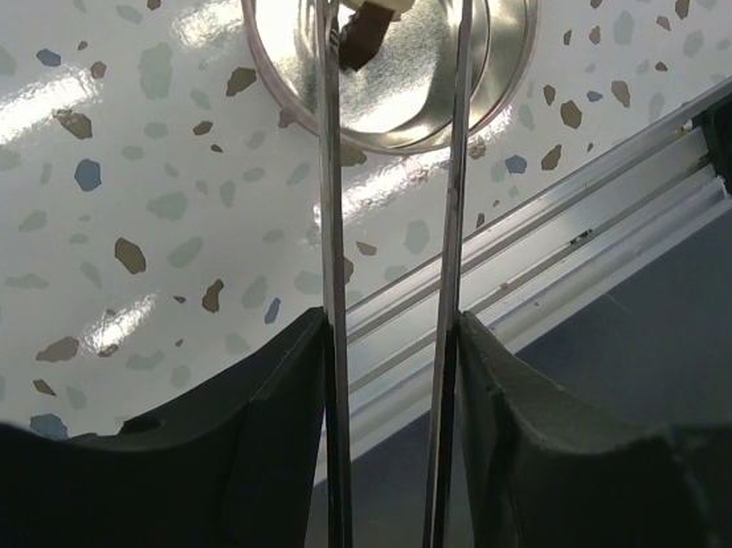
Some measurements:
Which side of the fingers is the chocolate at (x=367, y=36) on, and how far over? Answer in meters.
Left by 0.02 metres.

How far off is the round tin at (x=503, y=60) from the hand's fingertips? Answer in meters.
0.18 metres.

